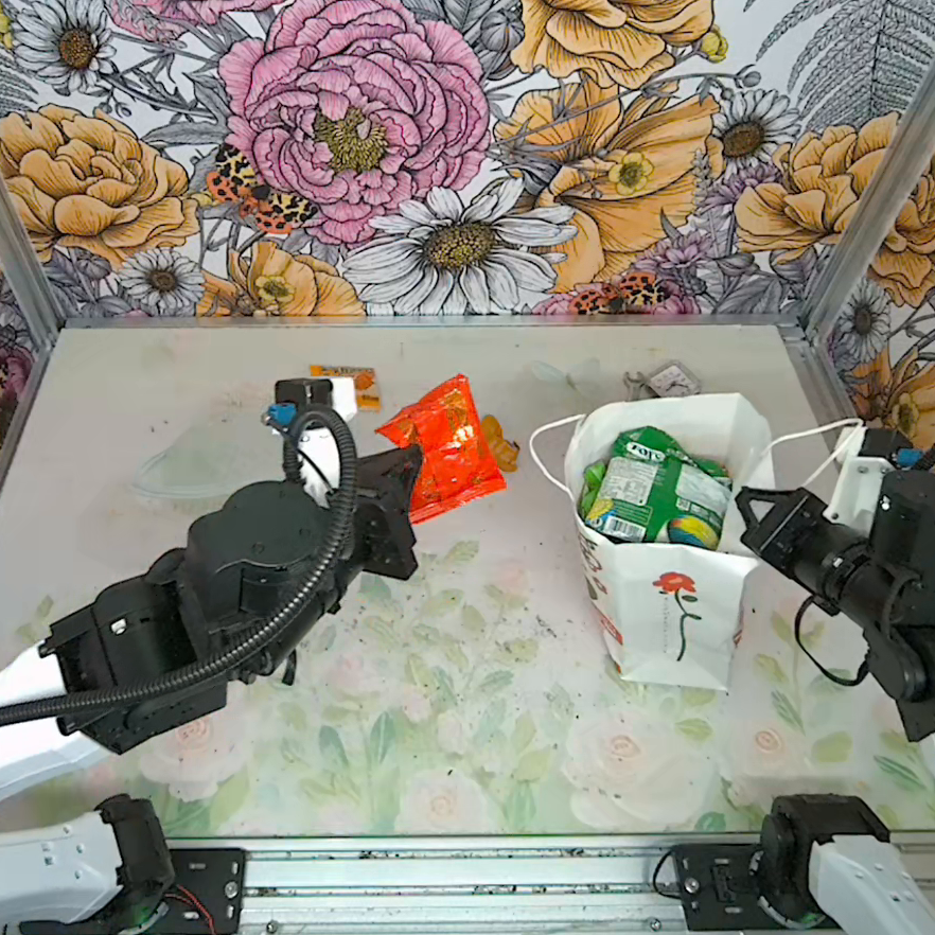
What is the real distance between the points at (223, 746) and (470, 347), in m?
0.65
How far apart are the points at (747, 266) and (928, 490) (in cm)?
72.8
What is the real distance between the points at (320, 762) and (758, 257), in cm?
92.5
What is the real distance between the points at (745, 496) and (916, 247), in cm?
55.3
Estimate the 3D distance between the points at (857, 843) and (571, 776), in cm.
26.4
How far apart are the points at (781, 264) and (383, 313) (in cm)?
60.7
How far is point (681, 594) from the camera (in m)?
0.76
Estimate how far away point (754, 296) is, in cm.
125.9
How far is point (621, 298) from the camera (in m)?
1.25
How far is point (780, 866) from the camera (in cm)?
68.2
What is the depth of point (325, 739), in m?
0.84
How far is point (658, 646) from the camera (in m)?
0.85
